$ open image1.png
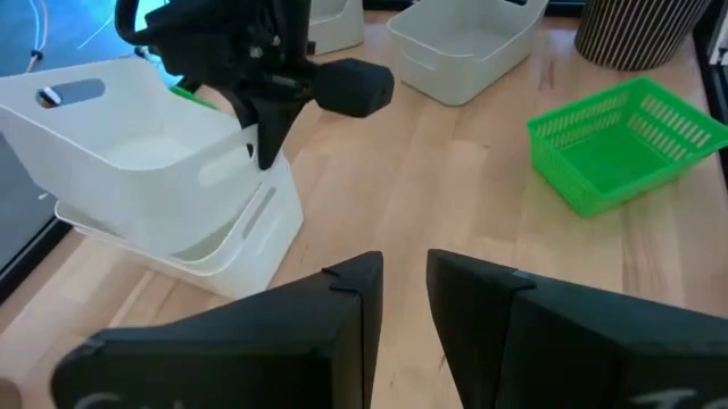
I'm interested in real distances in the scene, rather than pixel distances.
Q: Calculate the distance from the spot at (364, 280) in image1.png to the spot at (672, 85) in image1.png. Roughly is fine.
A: About 25 in, straight-line.
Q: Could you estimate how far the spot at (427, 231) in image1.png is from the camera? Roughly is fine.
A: It's roughly 17 in from the lens.
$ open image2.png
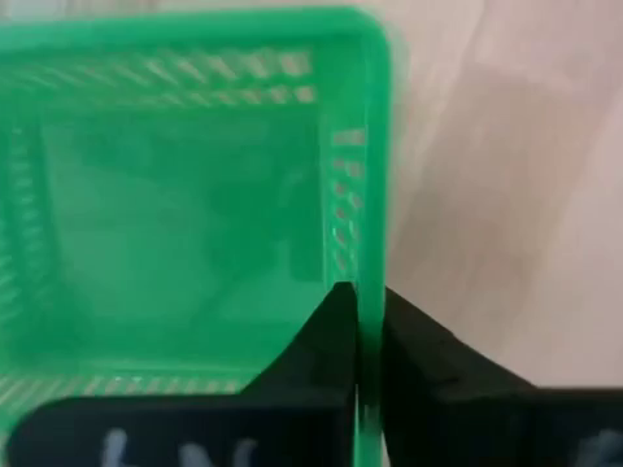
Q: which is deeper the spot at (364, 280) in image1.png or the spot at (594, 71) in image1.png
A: The spot at (594, 71) in image1.png is more distant.
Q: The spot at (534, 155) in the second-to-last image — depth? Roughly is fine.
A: Around 17 in.
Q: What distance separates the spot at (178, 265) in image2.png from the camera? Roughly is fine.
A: About 6 in from the camera.
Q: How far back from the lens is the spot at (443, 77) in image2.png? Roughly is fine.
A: It's about 5 in away.
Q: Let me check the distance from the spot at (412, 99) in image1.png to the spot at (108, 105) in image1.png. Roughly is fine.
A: Close to 16 in.
